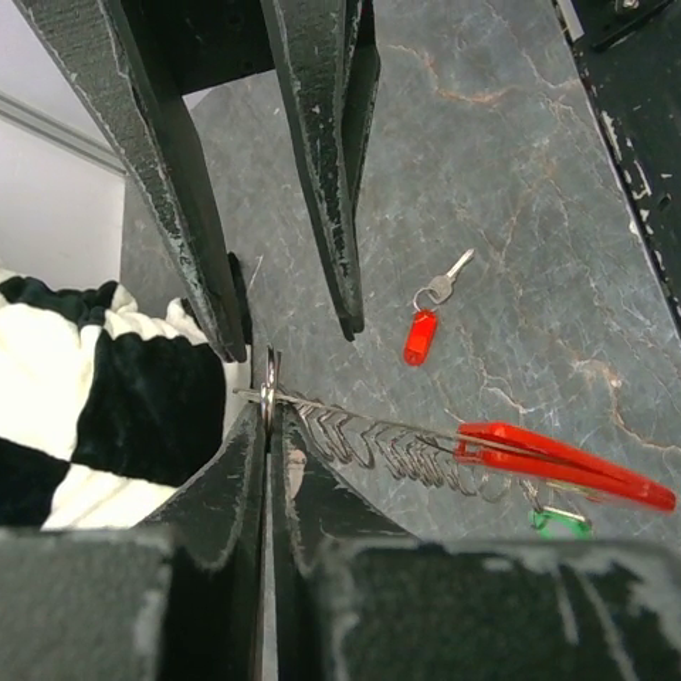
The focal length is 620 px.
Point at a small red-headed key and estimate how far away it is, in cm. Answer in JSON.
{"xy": [424, 325], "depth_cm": 52.2}
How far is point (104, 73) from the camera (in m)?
0.109
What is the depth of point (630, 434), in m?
0.387
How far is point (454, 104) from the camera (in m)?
0.566
